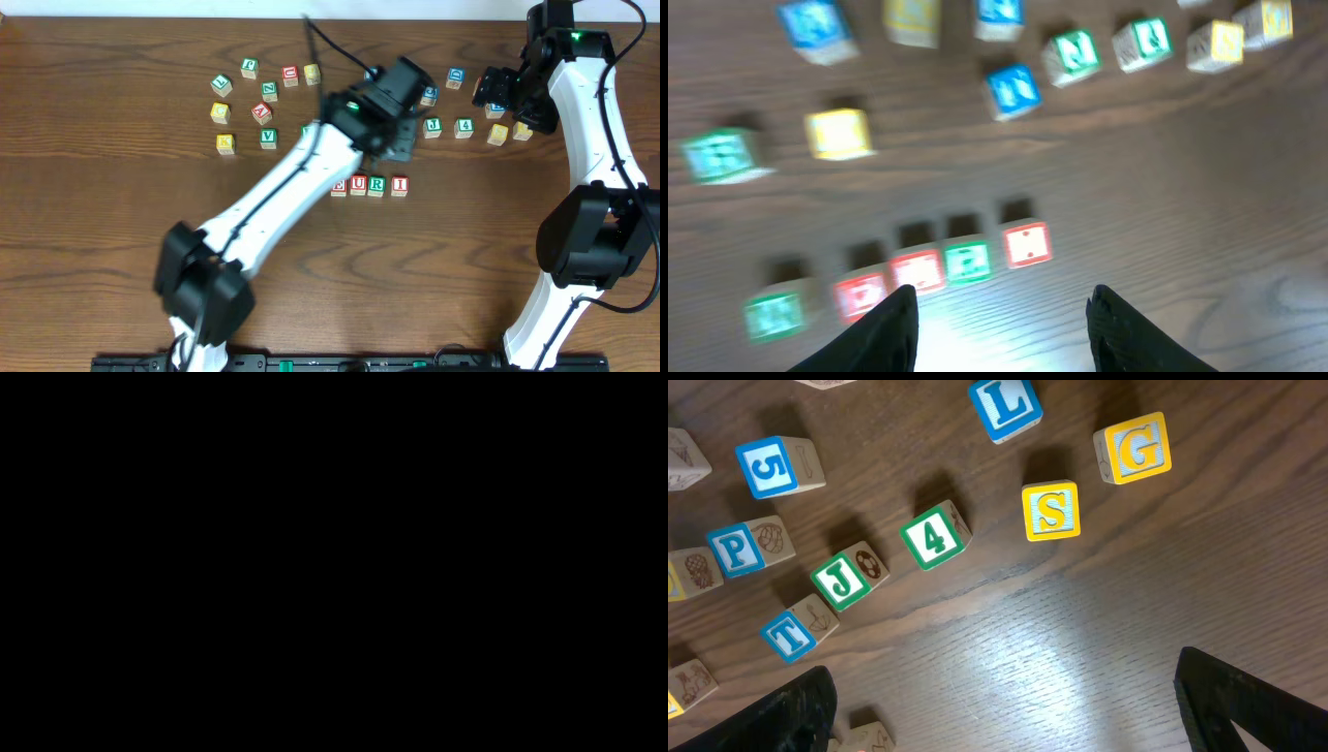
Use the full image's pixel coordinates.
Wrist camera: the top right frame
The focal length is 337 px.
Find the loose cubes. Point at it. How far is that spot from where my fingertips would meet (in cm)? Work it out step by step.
Where the fingertips would meet: pixel (997, 305), depth ~ 9.5 cm
Loose cubes: pixel (1011, 88), depth ~ 24.6 cm
Forward = object depth - fingertip depth = 24.6 - 9.5 = 15.1 cm
Right of the fingertips ~ 0.9 cm
Down from the fingertips ~ -10.5 cm
Distance = sqrt(forward**2 + right**2 + down**2) = sqrt(15.1**2 + 0.9**2 + (-10.5)**2) = 18.4 cm
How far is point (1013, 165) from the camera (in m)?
0.28
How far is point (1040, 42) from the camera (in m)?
0.28
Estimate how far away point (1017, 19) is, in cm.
24.5
